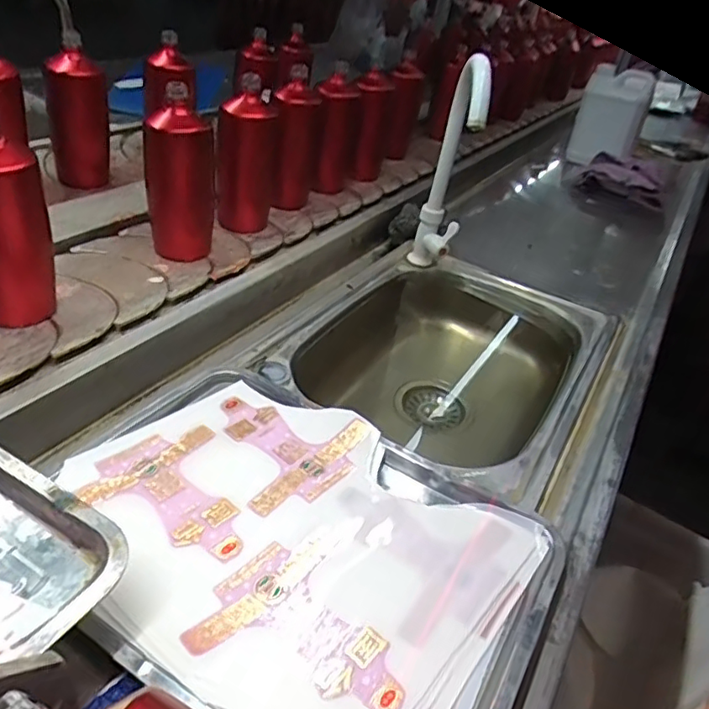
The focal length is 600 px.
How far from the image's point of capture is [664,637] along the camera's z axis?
100.9 cm

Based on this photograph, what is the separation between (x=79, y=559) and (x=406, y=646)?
0.224 metres

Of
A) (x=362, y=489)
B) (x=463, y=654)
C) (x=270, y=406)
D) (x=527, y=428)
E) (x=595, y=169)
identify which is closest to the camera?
(x=463, y=654)

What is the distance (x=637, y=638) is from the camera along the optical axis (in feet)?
3.323

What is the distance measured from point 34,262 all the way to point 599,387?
653mm

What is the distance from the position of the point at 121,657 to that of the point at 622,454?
0.493m

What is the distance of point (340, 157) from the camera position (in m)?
1.120

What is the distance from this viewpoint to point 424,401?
0.787 metres

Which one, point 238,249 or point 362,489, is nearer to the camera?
point 362,489

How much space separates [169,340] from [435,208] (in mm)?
463

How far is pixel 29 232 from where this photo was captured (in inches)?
23.23

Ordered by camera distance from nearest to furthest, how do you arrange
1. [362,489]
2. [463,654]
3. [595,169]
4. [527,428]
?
[463,654], [362,489], [527,428], [595,169]

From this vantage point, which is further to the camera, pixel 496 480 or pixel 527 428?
pixel 527 428

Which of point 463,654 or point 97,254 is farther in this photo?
point 97,254

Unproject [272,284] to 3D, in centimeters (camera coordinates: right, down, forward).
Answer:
(-10.9, -9.4, 80.1)

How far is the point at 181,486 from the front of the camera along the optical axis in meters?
0.501

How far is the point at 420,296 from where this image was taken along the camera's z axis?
97.1 cm

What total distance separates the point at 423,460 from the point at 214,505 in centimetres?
19.0

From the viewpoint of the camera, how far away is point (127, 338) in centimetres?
63.0

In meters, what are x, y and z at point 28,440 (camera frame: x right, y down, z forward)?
(-0.296, 0.078, 0.546)

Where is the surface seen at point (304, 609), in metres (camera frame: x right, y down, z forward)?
(-0.036, 0.183, 0.429)

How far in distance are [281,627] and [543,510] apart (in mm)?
273

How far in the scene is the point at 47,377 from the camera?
567 millimetres
